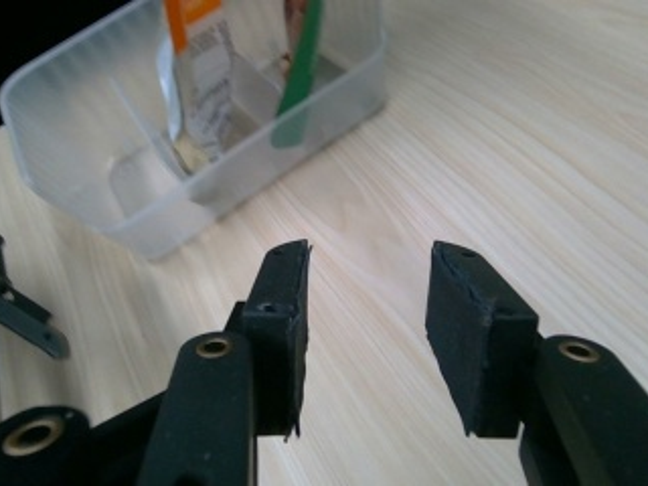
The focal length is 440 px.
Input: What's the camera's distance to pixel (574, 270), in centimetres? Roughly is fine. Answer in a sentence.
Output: In camera coordinates, pixel (574, 270) has a depth of 23 centimetres.
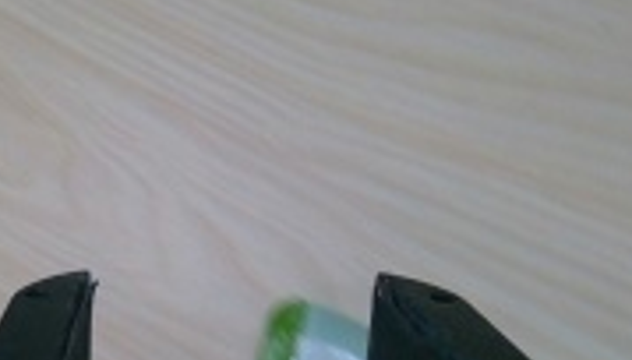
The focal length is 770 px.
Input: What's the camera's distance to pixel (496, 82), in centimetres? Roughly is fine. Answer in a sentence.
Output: In camera coordinates, pixel (496, 82) has a depth of 27 centimetres.
